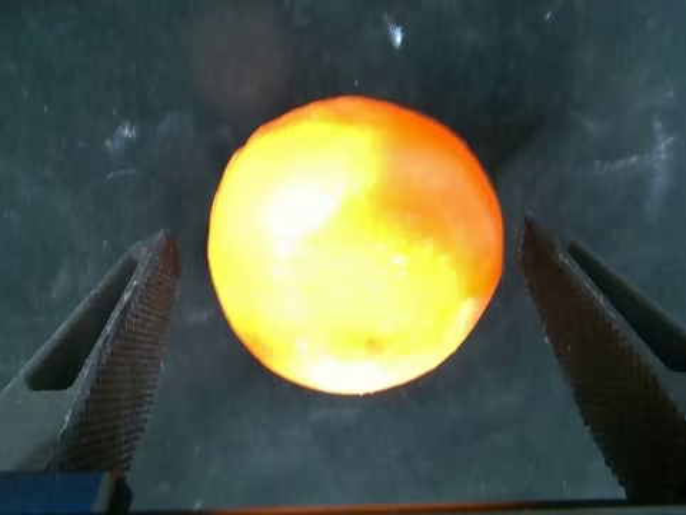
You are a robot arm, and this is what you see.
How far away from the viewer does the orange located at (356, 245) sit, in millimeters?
92
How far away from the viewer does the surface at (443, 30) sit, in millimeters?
130
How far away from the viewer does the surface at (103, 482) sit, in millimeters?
58
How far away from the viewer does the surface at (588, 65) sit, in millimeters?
141
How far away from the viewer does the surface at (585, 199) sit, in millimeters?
160
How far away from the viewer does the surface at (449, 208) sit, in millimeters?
97
